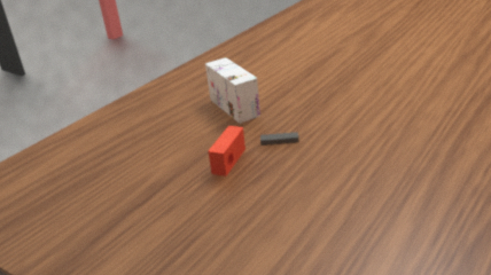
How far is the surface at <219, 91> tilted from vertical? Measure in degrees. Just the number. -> 0
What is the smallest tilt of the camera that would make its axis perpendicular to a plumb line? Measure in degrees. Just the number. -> 31
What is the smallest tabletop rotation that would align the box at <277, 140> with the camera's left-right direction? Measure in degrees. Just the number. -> 0
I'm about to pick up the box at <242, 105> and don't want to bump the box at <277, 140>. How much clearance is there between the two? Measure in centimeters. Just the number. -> 6
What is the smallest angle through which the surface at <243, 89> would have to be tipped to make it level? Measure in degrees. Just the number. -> 90
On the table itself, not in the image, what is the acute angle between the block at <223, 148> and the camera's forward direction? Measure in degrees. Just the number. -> 25
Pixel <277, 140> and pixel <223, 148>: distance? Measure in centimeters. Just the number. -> 9
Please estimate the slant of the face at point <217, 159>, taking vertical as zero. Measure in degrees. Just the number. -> 1
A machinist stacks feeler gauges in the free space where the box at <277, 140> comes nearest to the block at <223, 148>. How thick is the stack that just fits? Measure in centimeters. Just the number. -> 2
